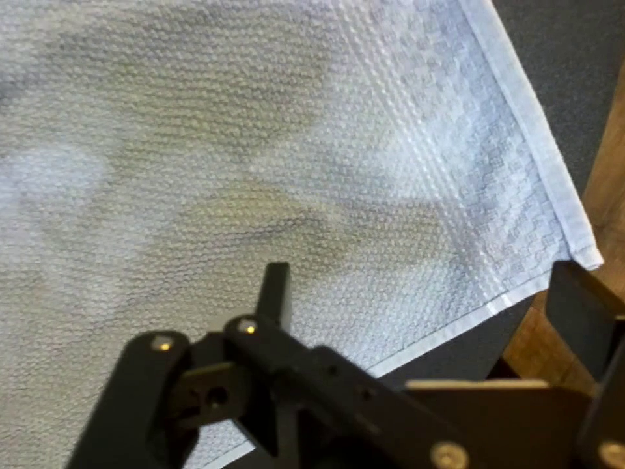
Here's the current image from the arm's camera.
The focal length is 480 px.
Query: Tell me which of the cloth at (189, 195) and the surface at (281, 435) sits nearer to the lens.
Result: The surface at (281, 435).
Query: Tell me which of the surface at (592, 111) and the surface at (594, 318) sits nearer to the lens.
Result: The surface at (594, 318).
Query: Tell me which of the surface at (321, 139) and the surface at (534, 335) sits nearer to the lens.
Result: The surface at (321, 139).
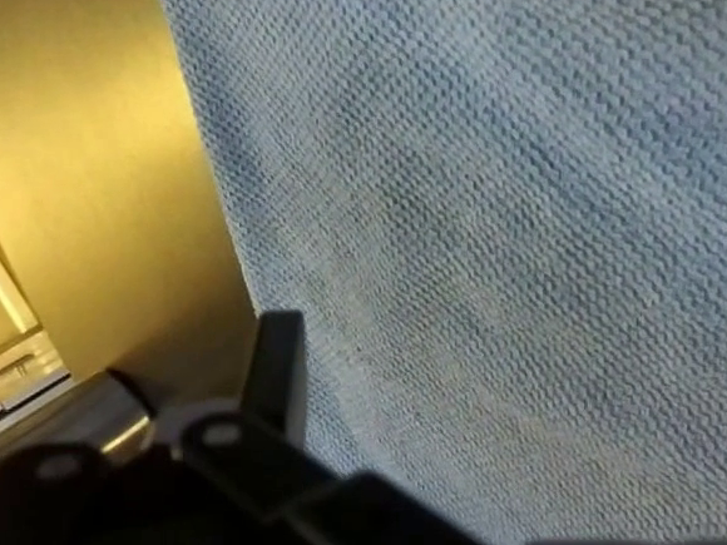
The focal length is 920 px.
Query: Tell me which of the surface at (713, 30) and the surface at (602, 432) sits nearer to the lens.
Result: The surface at (713, 30).
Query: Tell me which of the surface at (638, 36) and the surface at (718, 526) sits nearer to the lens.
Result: The surface at (638, 36).
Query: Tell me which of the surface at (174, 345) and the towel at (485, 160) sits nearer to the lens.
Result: The towel at (485, 160).
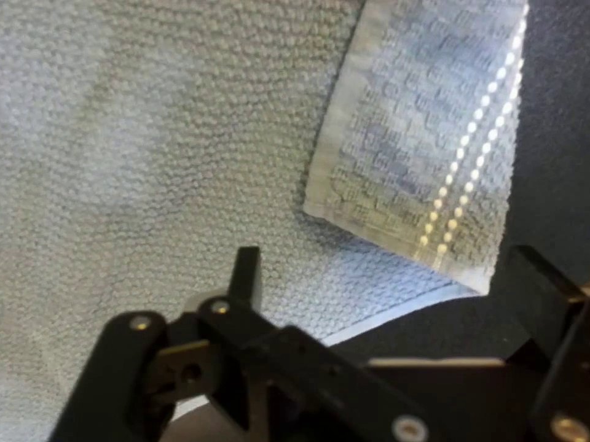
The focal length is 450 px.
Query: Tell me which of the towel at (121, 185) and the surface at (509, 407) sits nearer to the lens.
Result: The surface at (509, 407).
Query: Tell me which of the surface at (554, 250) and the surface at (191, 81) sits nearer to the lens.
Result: The surface at (191, 81).
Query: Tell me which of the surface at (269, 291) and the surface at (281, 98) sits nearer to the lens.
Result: The surface at (281, 98).
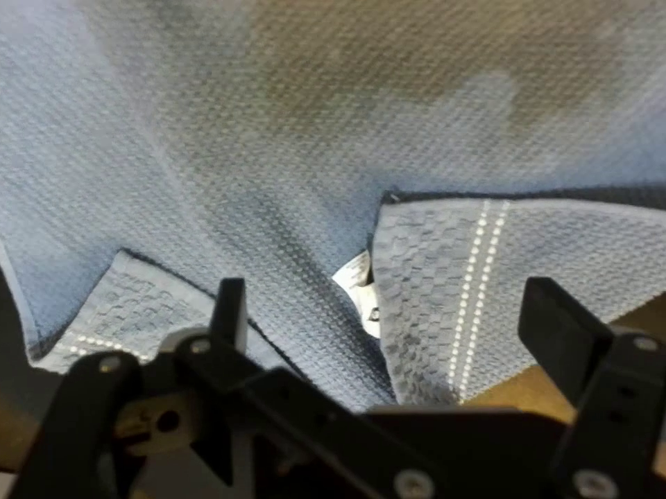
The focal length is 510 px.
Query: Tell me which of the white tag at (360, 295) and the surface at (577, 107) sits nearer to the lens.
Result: The surface at (577, 107).
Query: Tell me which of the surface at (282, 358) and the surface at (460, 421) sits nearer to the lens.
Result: The surface at (460, 421).
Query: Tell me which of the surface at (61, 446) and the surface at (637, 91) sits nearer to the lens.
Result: The surface at (61, 446).
